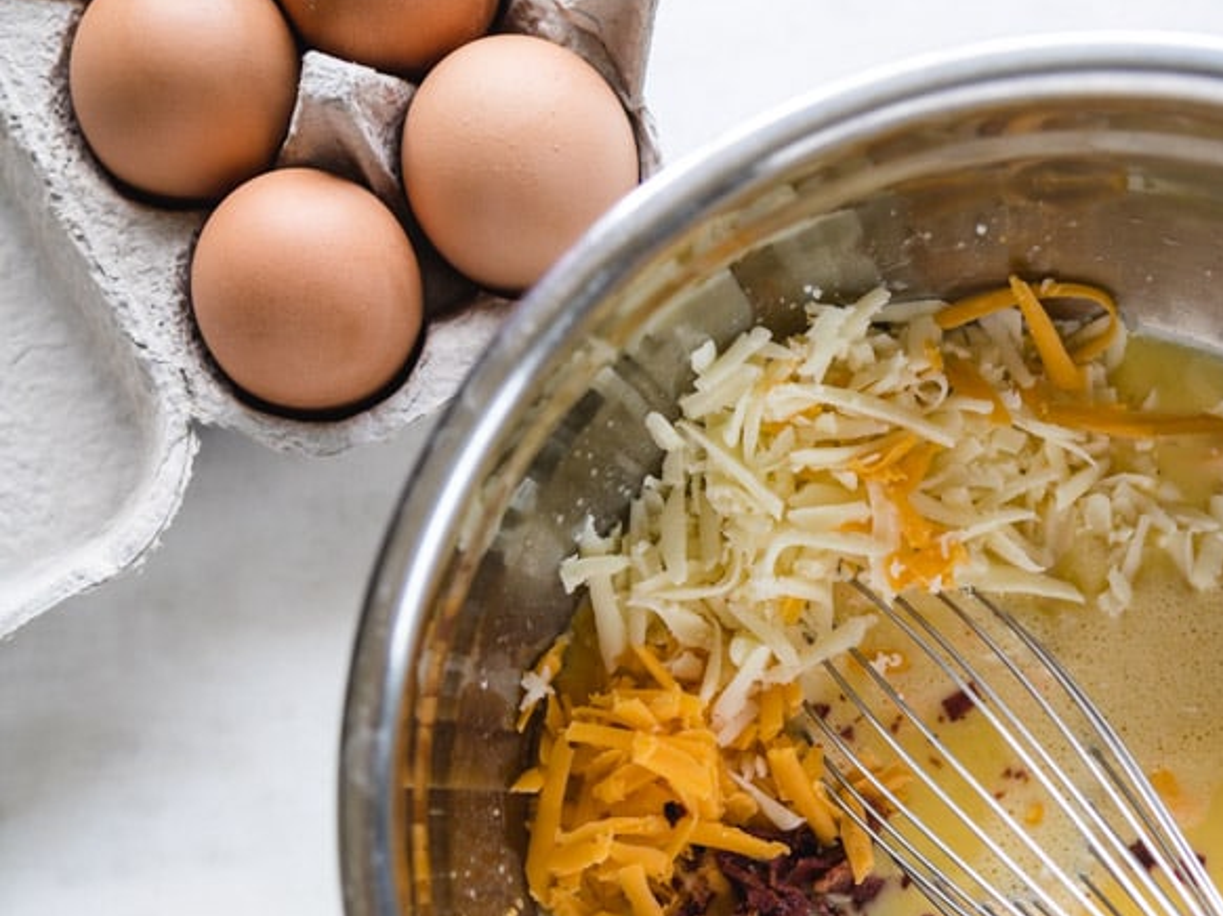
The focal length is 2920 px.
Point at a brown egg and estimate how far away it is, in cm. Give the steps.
Pixel: (515, 156)
Endpoints: (469, 278), (555, 45)
Size in pixels = sqrt((555 - 469)**2 + (278 - 45)**2) = 248 px
Actual size ~ 4.6 cm
Depth = focal length * actual size / size in pixels = 2920 * 4.6 / 248 = 54.2 cm
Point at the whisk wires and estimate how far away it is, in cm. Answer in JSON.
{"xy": [1068, 864], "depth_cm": 57.4}
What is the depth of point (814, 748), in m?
0.567
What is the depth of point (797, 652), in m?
0.559
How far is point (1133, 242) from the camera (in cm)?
54.5
